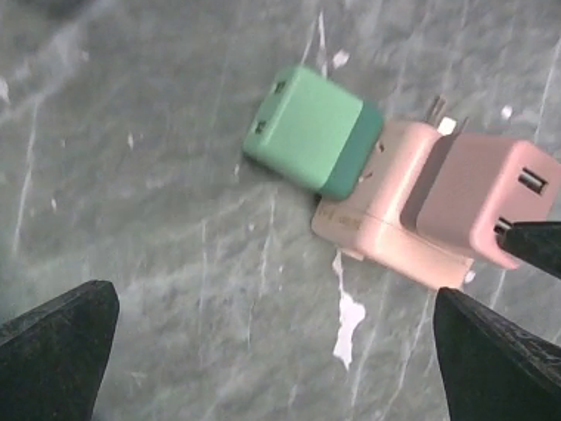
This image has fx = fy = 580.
right or left: where does the pink socket cube at pixel column 483, row 185 have to go to get to the teal plug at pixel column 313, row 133?
Left
Quick check: is the teal plug narrow enough for fingers that open to 11 centimetres? Return a boolean.
True
